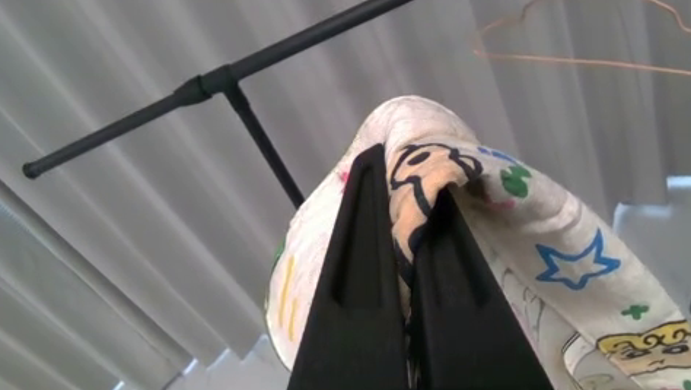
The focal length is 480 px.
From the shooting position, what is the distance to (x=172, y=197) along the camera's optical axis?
4.783 ft

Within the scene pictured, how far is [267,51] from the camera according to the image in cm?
62.3

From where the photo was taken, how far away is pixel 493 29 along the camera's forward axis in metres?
1.217

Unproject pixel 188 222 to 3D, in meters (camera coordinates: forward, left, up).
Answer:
(1.508, 0.495, -0.088)

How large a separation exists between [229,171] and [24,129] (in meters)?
0.558

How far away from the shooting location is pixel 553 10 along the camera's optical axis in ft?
3.874

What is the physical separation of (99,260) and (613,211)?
1680mm

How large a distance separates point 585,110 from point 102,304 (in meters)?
1.699

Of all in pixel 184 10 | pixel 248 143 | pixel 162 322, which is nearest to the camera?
pixel 184 10

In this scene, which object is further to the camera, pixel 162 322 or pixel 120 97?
pixel 162 322

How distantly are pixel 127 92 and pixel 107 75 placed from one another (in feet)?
0.217

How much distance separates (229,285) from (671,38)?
1526 millimetres

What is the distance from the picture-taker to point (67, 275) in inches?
62.76

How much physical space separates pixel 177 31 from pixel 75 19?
24.2 centimetres

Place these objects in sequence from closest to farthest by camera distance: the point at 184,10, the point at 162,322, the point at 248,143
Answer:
the point at 184,10, the point at 248,143, the point at 162,322

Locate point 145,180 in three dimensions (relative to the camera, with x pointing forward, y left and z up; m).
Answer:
(1.411, 0.595, 0.044)

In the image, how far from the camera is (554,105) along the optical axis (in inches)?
52.74

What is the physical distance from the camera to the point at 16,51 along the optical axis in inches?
45.97

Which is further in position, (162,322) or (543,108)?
(162,322)

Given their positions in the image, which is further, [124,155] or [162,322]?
[162,322]

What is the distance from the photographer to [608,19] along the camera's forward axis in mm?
1180

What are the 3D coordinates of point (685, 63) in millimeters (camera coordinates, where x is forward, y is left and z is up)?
(1249, -926, 357)

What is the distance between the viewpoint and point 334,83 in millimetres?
1286
